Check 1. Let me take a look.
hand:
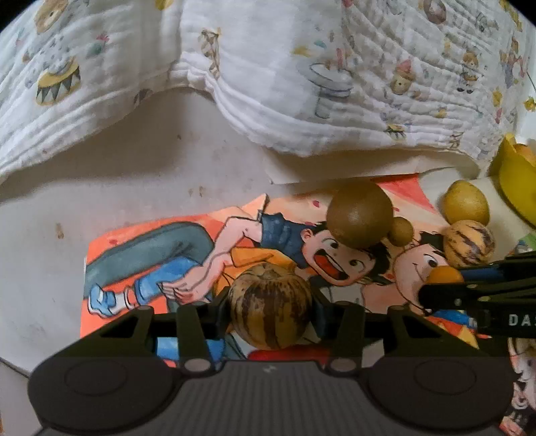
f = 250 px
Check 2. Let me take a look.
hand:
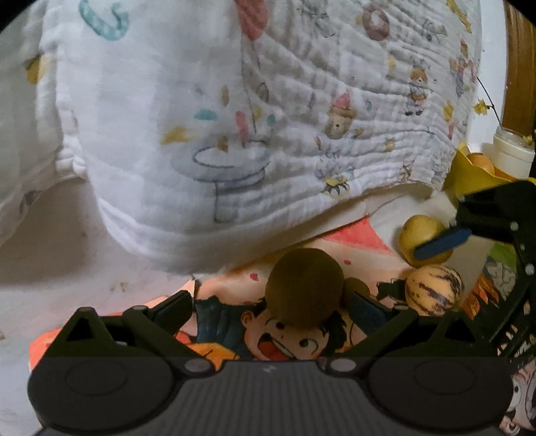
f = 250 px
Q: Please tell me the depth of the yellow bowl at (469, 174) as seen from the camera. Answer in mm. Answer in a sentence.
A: Its depth is about 283 millimetres.
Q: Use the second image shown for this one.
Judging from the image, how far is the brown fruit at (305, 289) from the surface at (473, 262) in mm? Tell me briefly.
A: Around 246 millimetres, point to point.
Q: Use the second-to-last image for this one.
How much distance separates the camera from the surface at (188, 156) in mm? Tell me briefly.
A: Around 182 millimetres.
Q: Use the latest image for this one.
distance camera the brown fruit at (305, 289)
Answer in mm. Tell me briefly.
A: Depth: 167 millimetres.
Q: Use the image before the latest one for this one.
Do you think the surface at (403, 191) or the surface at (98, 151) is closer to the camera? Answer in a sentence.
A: The surface at (98, 151) is in front.
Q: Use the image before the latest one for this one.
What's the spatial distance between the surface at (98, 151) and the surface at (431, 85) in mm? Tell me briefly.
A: About 293 millimetres.
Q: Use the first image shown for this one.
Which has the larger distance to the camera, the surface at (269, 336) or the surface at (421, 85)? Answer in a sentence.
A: That's the surface at (421, 85).
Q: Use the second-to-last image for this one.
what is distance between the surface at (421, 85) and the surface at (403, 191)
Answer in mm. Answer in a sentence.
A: It's about 132 millimetres.
